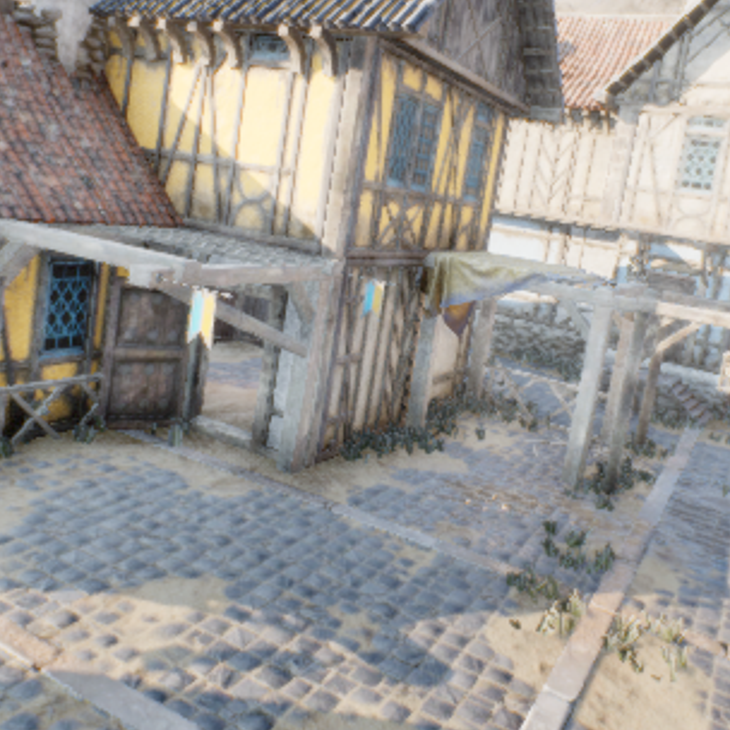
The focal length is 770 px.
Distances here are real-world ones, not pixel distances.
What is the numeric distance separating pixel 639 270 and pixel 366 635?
1282 centimetres

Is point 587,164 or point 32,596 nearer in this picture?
point 32,596

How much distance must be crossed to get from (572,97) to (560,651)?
1621 centimetres

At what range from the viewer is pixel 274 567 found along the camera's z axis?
8.10 m

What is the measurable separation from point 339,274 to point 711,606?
5.85 m

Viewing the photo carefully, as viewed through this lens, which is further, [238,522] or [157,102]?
[157,102]

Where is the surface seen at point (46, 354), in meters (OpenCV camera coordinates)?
(-4.18, -0.20, 10.39)

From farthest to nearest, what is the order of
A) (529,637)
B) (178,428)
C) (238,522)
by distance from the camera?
(178,428), (238,522), (529,637)

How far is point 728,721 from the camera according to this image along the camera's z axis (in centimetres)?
666

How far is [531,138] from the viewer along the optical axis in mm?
20639

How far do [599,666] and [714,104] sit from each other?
576 inches

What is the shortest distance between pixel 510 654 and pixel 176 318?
21.8 feet

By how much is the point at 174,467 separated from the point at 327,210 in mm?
3903

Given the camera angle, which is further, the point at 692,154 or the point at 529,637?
the point at 692,154

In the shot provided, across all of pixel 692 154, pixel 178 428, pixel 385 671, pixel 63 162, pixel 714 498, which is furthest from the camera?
pixel 692 154

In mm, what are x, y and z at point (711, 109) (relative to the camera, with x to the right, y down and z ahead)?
(8142, -6023, 17120)

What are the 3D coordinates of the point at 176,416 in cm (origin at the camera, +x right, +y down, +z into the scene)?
(-277, 70, 1169)

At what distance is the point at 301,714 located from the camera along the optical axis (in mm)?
6033

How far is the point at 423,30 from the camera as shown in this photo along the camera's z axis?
8.86 metres

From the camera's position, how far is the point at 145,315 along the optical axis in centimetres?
1106

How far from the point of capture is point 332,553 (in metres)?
8.57

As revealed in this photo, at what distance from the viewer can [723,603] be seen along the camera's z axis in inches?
344

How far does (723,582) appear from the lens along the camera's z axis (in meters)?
9.27
